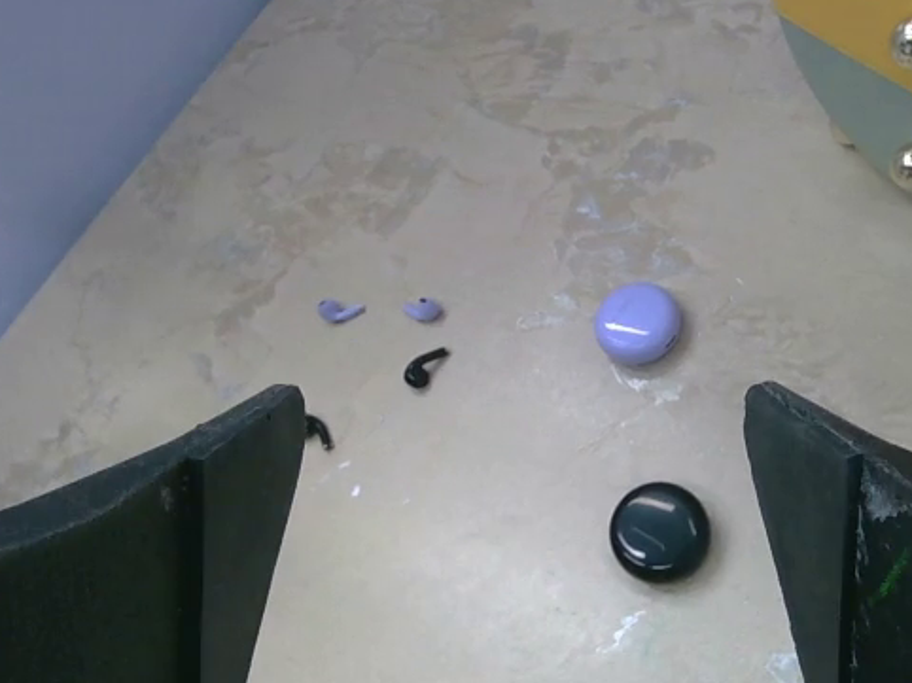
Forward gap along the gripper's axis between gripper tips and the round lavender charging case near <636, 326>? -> 6.9 in
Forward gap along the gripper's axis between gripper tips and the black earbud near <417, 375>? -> 7.3 in
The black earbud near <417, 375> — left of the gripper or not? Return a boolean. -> true
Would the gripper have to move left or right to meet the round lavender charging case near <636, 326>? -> right
